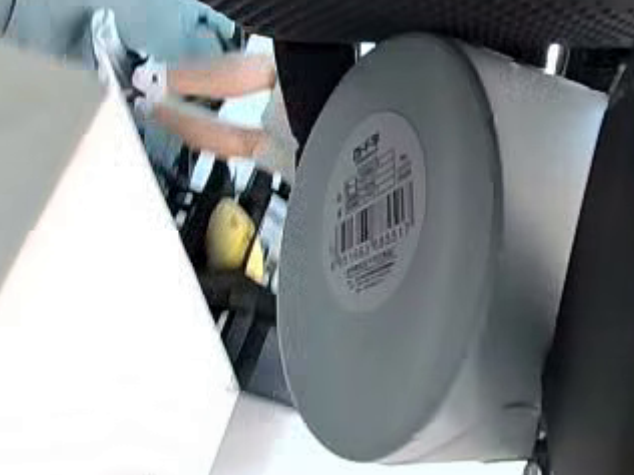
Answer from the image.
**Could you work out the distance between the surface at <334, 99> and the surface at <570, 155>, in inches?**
approx 2.0 inches

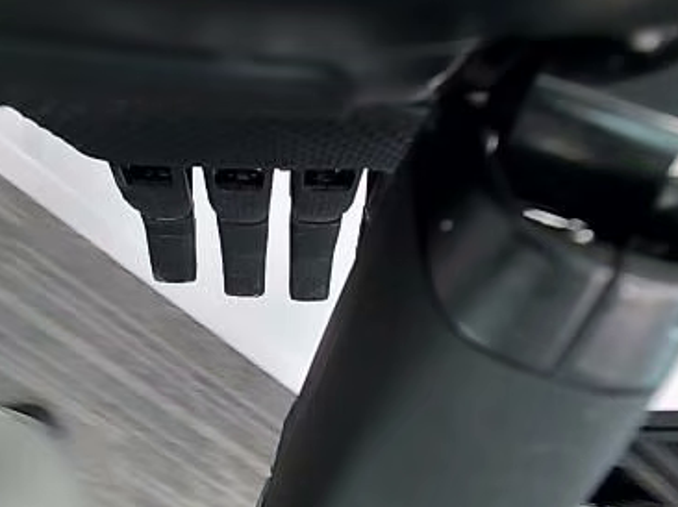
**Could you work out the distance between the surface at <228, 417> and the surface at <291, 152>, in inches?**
approx 21.7 inches

